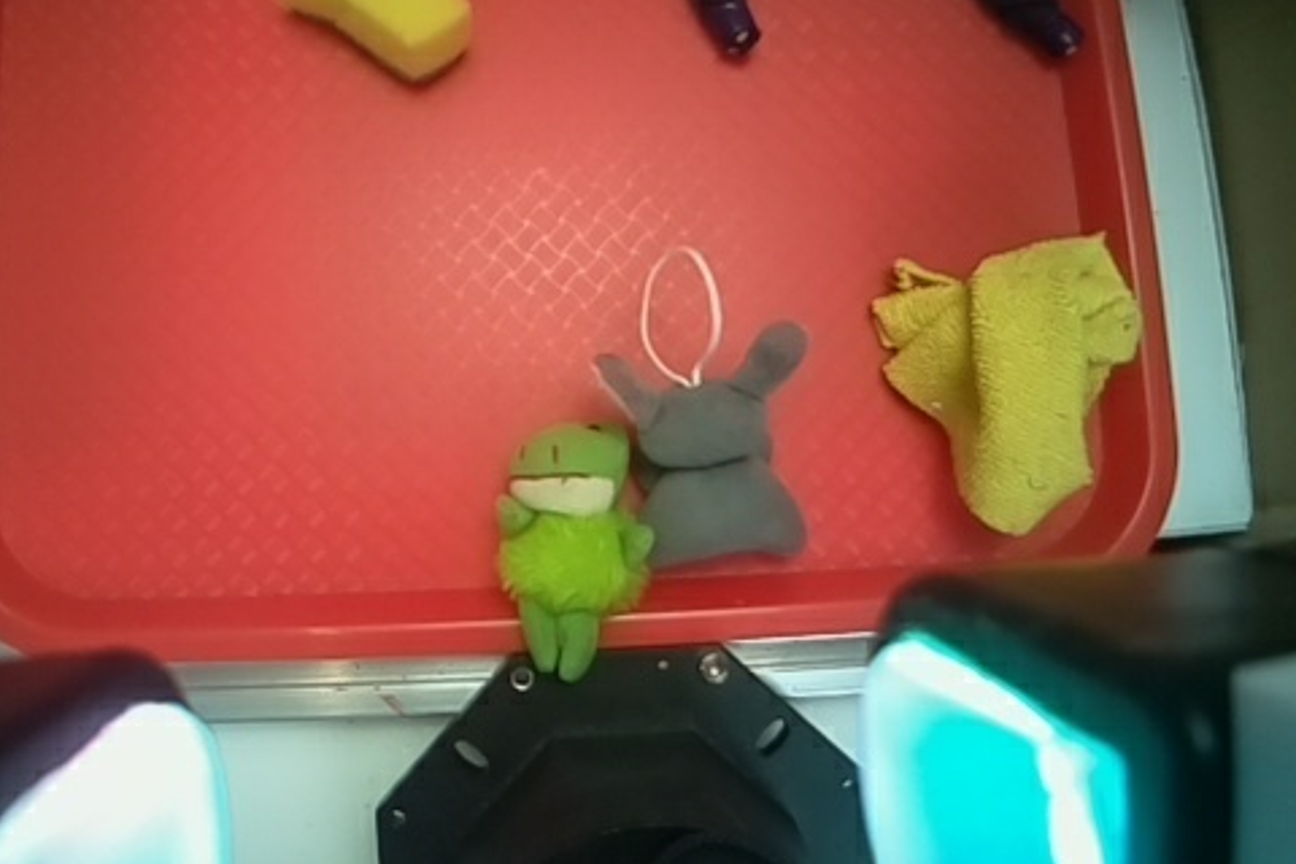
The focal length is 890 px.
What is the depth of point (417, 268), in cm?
30.5
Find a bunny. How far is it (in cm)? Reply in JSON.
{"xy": [711, 457], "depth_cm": 26.9}
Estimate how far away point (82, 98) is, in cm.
30.7
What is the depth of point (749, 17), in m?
0.306
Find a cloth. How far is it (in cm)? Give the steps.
Pixel: (1016, 368)
Opposite edges: (929, 418), (1130, 291)
Apparent span = sqrt((1130 - 929)**2 + (418 - 291)**2) = 238 px
Real span ~ 7.9 cm
Distance = focal length * real span / apparent span = 890 * 7.9 / 238 = 29.5 cm
